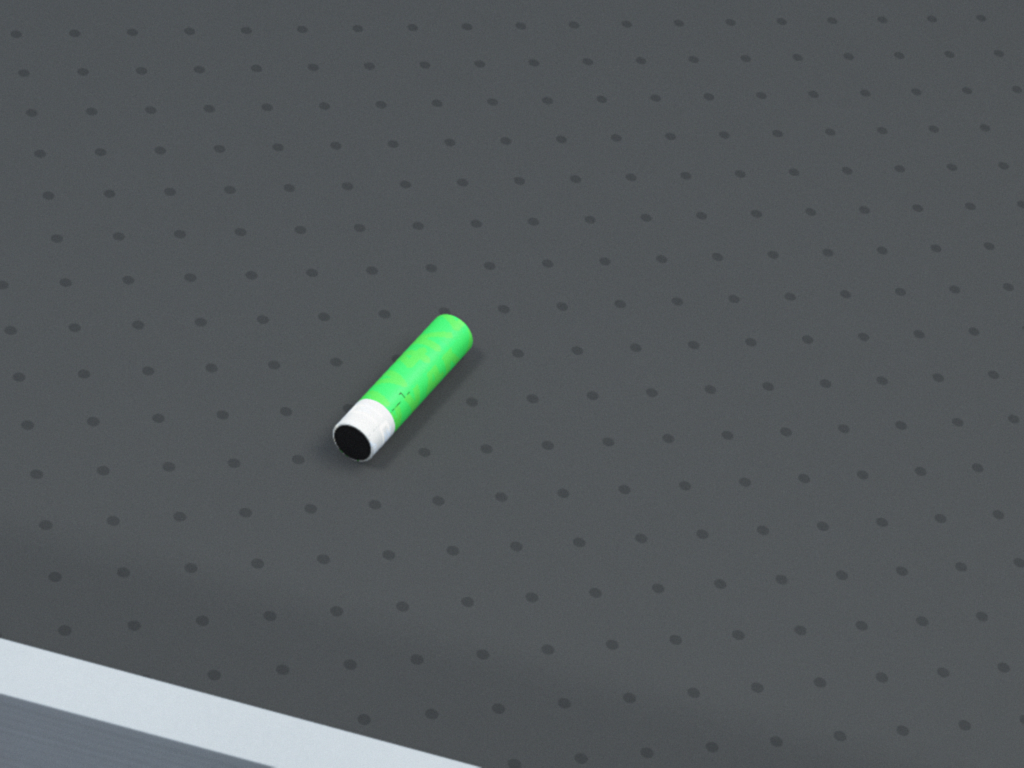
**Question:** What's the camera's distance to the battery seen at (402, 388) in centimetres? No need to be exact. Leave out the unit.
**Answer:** 70

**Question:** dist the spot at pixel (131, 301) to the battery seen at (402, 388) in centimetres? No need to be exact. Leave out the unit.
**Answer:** 7

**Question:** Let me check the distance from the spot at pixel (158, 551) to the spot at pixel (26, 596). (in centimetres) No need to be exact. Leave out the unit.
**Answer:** 3

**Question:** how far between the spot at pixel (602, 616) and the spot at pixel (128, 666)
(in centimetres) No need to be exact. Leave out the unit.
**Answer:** 10

